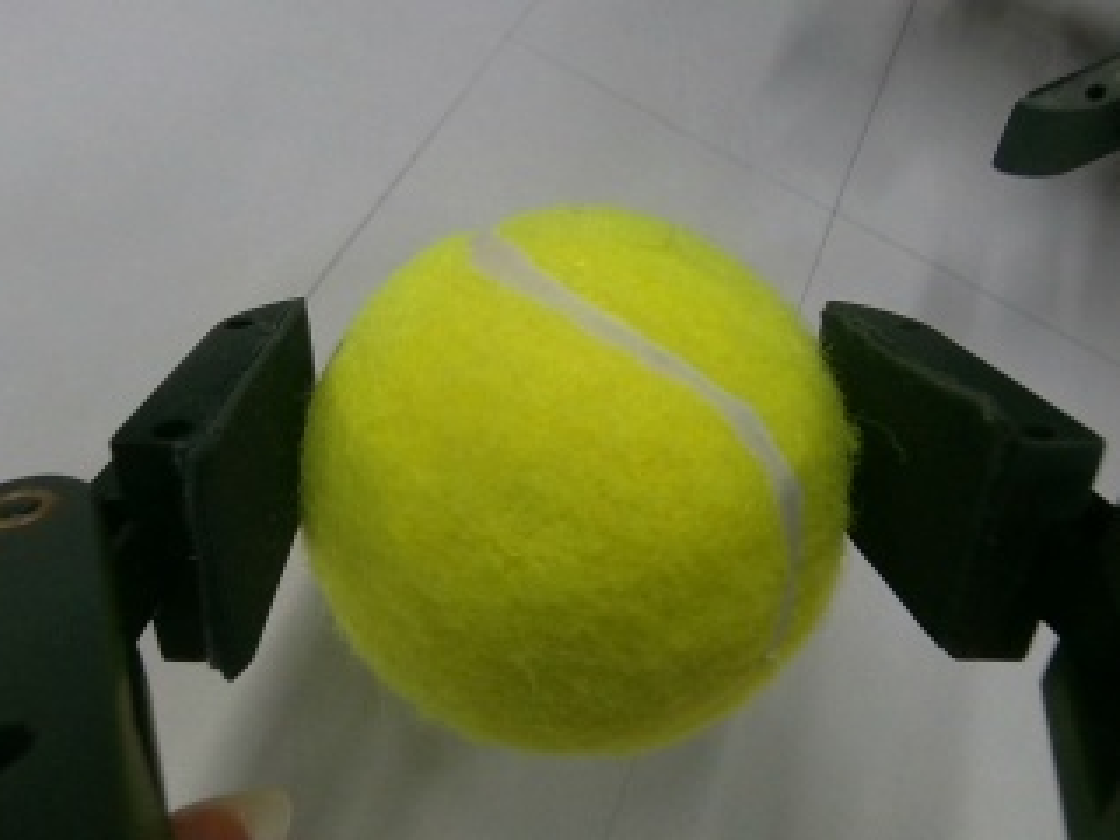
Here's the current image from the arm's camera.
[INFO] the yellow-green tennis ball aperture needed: 65mm
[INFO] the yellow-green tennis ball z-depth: 77mm
